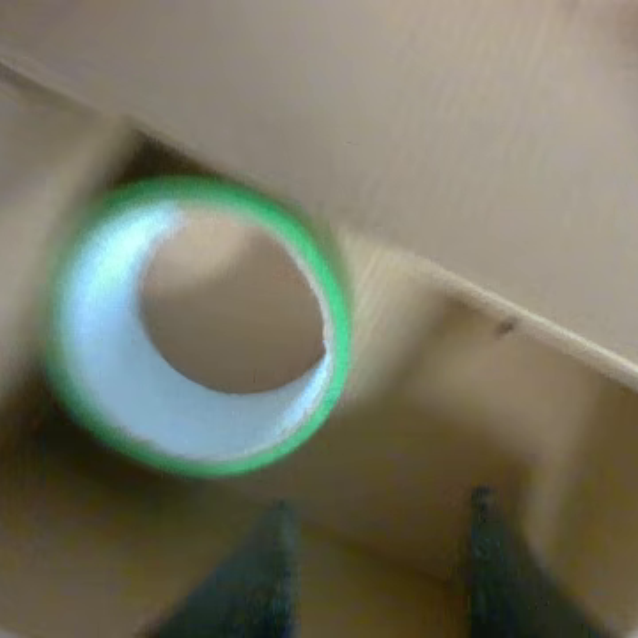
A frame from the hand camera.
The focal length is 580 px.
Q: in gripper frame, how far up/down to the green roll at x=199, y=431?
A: down by 4.7 cm
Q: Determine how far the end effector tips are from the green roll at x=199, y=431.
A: 12.0 cm
